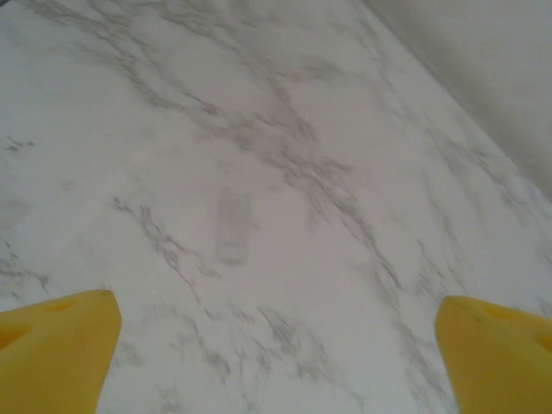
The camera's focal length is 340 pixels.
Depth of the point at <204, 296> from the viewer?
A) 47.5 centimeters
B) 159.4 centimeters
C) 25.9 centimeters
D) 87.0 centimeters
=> C
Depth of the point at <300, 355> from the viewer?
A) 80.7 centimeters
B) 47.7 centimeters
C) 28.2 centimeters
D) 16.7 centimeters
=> C
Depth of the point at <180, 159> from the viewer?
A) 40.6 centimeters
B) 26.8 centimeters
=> B
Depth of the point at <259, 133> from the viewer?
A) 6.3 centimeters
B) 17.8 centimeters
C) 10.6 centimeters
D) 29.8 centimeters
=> D
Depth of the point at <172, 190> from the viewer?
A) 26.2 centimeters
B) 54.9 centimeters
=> A
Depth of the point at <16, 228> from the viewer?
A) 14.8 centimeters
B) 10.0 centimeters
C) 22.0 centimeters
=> C
